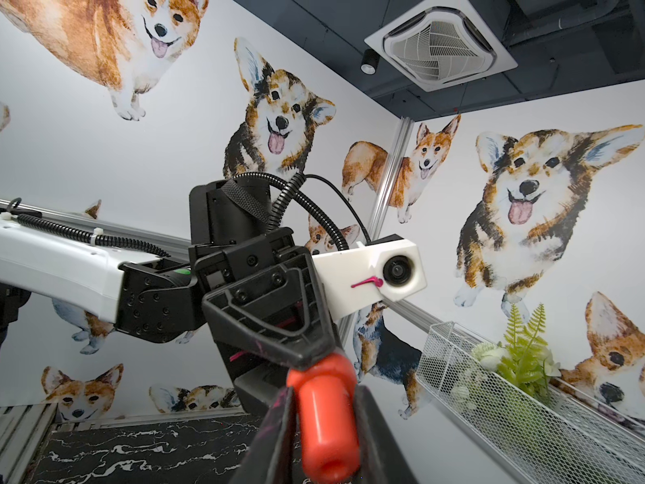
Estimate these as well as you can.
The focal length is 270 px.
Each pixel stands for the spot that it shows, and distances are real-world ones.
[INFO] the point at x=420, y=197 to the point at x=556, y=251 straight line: 36.4 cm
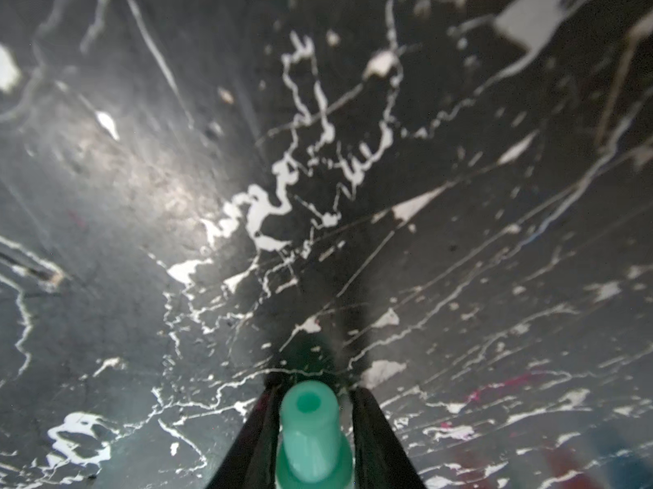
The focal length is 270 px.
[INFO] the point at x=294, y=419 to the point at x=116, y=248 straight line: 6.4 cm
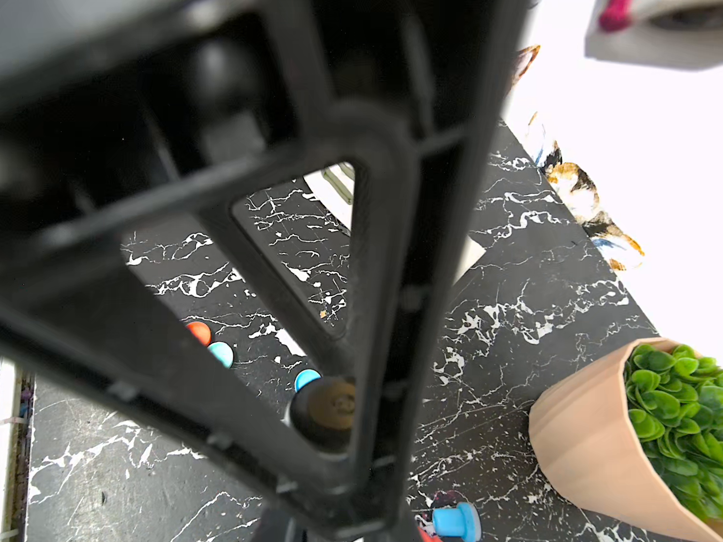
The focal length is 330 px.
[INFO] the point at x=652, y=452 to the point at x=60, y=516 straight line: 44.0 cm
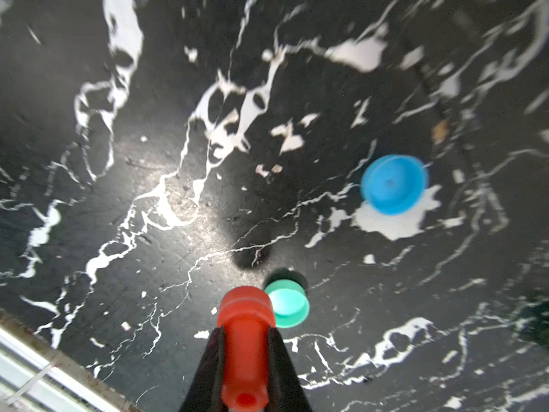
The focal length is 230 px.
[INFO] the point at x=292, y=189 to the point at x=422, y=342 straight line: 12.8 cm
